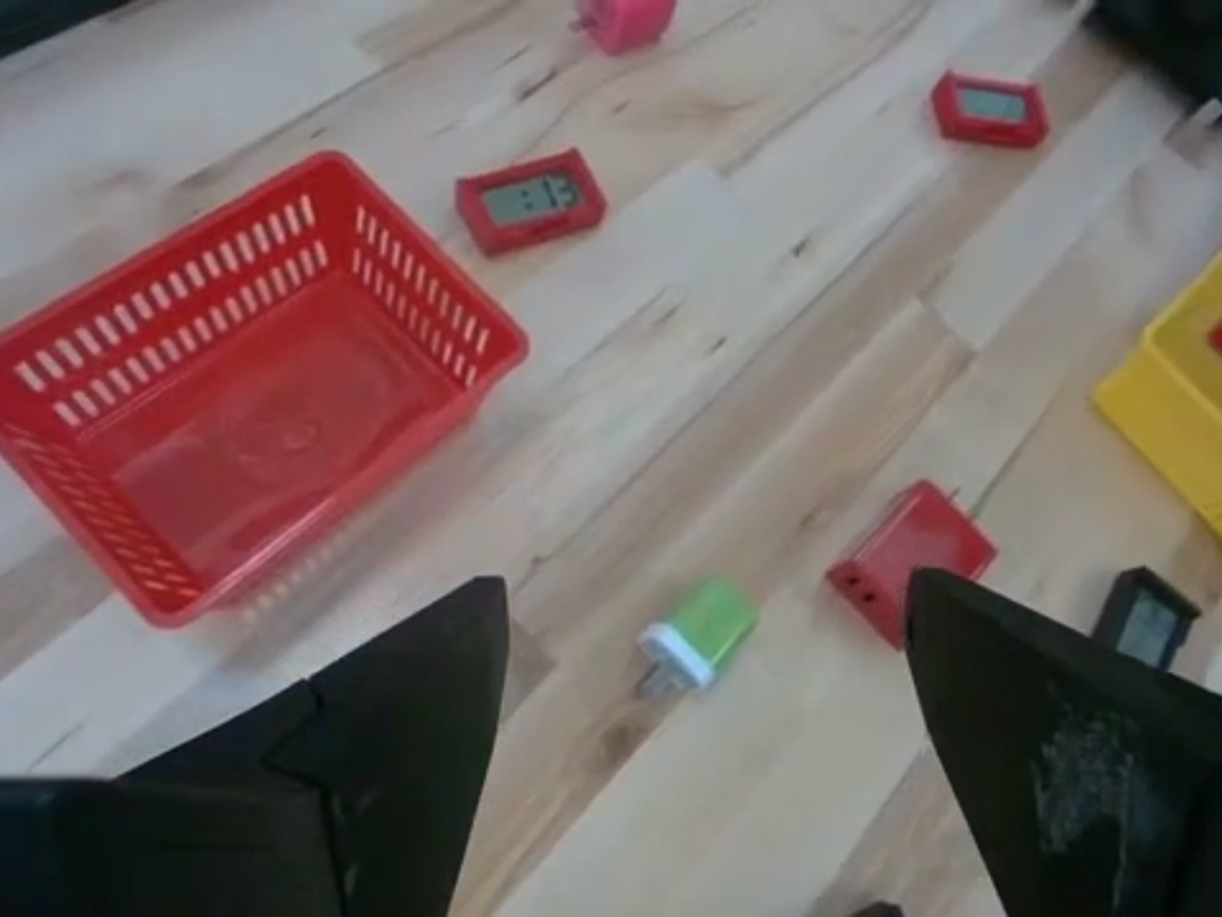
The width across the red basket works out to 15.3 centimetres.
